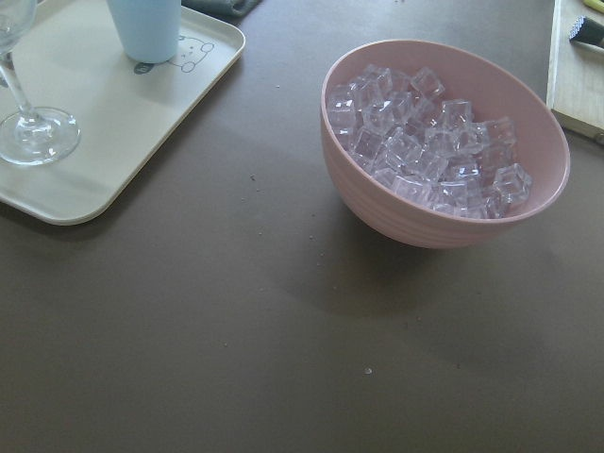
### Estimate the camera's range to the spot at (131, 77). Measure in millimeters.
Looks like 456 millimeters.

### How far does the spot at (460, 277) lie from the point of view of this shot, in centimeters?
The depth is 37.5 centimeters.

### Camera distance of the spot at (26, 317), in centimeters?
Roughly 31.5 centimeters.

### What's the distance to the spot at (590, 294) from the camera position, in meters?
Around 0.380 meters.

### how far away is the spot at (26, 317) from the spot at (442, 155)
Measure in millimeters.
About 348 millimeters, straight-line.

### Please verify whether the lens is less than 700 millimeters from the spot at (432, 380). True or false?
True.

